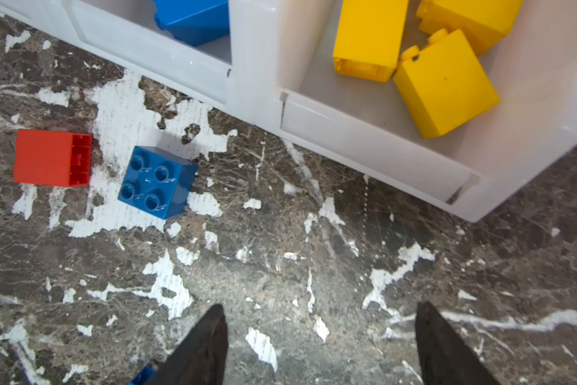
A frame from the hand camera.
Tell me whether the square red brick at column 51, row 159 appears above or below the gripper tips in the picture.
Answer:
Above.
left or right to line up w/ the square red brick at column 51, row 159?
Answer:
Left.
